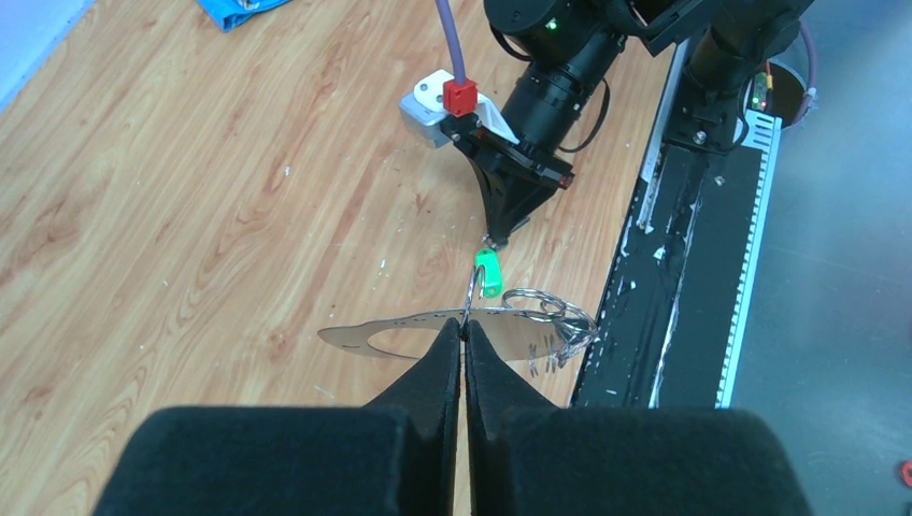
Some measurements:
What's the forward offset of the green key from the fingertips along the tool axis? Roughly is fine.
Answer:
22cm.
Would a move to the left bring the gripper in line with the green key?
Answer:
No.
